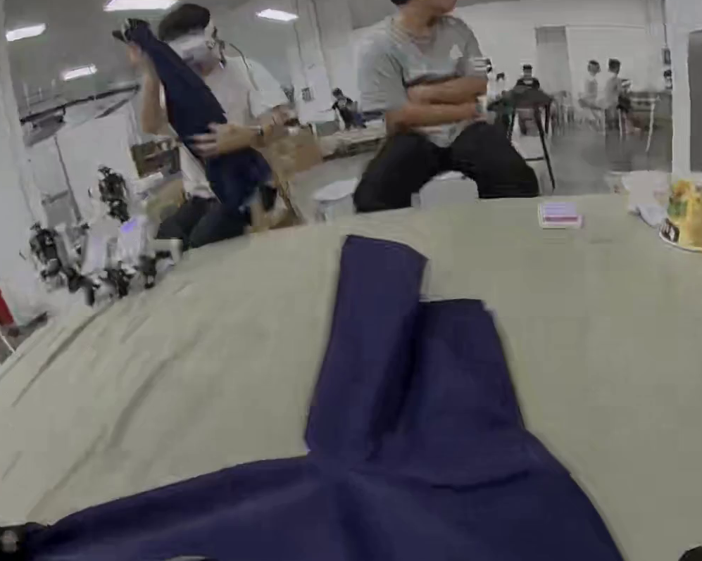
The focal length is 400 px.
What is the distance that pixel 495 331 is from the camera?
13.94 inches

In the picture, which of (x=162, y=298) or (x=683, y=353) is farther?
(x=162, y=298)

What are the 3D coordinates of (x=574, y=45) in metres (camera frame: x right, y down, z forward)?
(3.911, -4.872, 6.251)

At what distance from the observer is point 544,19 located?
6259 mm

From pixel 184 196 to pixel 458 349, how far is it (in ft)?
4.857

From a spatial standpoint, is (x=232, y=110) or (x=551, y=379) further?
(x=232, y=110)

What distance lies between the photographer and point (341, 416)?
0.986 ft

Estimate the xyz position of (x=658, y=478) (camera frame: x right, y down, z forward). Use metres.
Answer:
(0.188, 0.119, 0.174)

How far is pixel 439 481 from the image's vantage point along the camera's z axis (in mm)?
227

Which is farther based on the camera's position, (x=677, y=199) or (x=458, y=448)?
(x=677, y=199)

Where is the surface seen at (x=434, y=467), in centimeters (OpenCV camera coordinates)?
(5.2, 12.2, 24.0)

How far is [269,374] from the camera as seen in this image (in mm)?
416

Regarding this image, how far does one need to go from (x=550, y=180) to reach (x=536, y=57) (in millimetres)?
5667

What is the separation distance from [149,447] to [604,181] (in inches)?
127.73

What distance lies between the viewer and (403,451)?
0.262 meters

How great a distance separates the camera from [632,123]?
5.119m

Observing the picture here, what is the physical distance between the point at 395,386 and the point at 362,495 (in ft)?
0.325

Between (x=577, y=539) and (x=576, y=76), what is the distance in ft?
28.428

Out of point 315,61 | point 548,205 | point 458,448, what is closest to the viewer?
point 458,448

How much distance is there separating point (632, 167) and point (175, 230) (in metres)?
3.696

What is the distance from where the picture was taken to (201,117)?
1.326m

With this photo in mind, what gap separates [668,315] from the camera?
1.031ft

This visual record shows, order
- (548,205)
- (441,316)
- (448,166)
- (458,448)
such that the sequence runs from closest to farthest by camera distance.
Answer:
1. (458,448)
2. (441,316)
3. (548,205)
4. (448,166)
